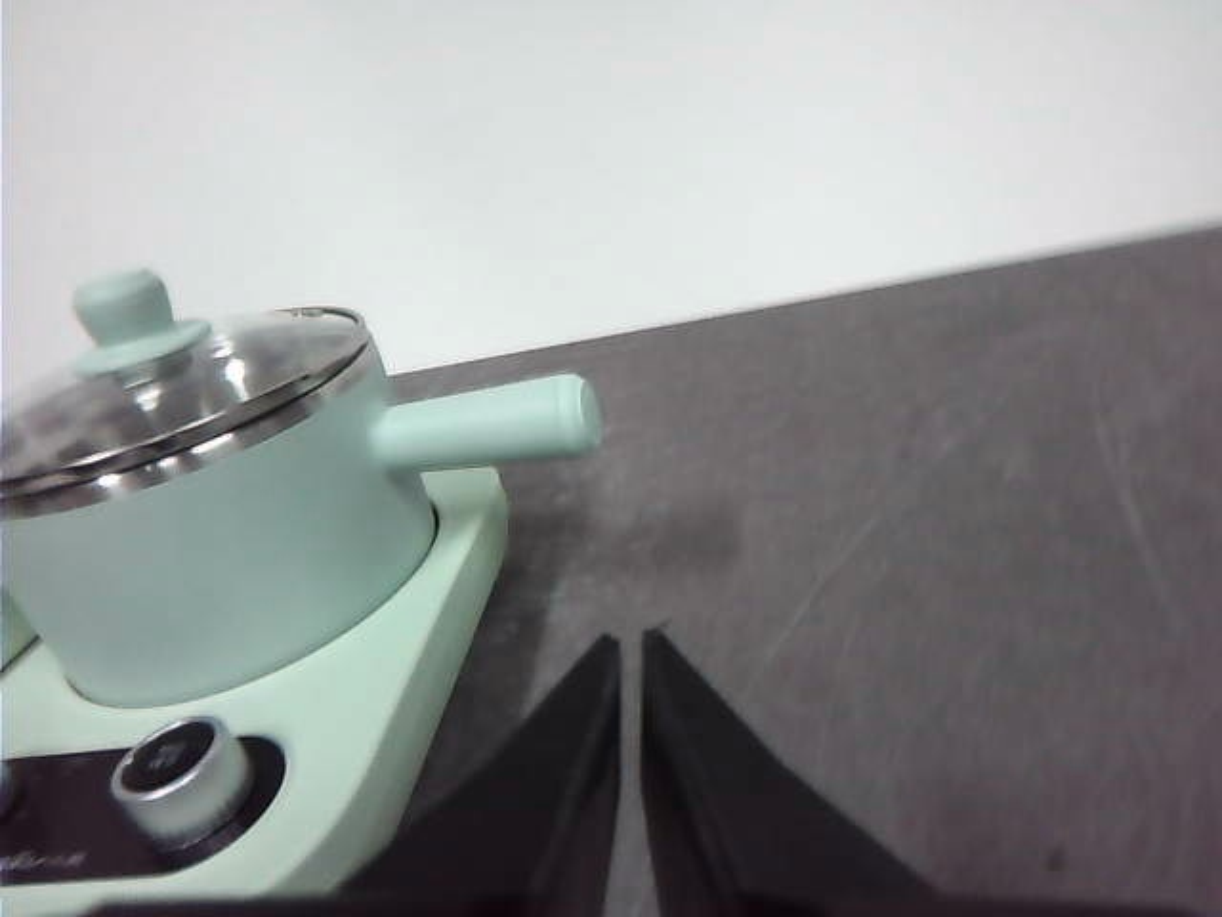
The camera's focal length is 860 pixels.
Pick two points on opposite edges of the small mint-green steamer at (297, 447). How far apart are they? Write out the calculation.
Real span ≈ 15.3 cm
Edges: (251, 678), (325, 309)
Span in the image = √((325 - 251)² + (678 - 309)²) = 376 px
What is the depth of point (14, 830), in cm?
26.0
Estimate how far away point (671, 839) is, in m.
0.095
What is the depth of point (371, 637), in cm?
31.2
